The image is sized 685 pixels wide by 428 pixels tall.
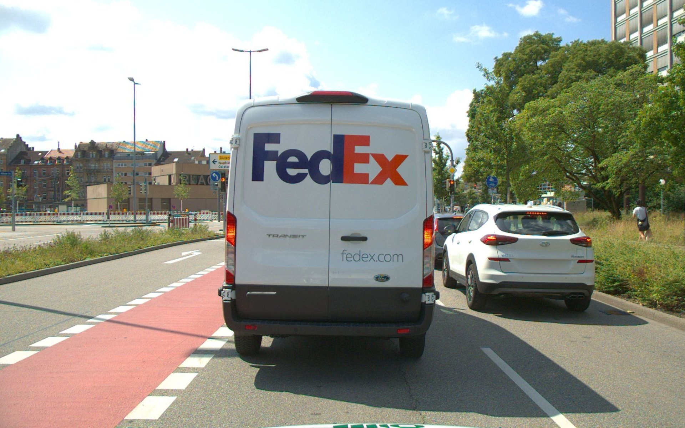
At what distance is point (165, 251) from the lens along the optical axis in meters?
19.5

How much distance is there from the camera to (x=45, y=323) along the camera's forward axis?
25.2ft

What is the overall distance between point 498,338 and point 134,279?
818 cm

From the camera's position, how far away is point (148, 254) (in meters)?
17.9

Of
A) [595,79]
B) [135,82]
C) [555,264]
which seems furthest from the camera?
[135,82]

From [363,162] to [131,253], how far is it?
14.2 metres

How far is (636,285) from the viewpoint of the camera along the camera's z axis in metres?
9.39

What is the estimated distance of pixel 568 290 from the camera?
8.46m

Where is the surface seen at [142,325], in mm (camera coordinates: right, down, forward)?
(-2713, 1443, 7596)

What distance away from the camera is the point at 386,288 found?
5.12m

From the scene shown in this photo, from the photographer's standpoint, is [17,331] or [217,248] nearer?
[17,331]

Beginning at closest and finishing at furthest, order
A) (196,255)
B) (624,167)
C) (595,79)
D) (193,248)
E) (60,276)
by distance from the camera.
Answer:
(60,276)
(196,255)
(193,248)
(624,167)
(595,79)

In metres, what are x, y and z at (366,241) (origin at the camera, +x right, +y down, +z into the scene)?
(0.17, 0.26, 5.14)

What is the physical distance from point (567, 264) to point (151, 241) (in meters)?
15.9

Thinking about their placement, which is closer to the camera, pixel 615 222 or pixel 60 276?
pixel 60 276

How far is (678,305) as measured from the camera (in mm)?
8773

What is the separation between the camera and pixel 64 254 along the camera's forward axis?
14989 mm

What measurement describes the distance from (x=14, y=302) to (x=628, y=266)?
10.1 meters

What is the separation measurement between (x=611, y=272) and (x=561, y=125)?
24848mm

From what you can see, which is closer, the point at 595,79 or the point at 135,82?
the point at 595,79

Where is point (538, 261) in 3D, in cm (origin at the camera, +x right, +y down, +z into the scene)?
(282, 72, 852)

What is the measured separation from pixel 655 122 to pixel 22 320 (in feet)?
57.6

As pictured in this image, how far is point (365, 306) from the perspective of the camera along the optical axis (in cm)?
509
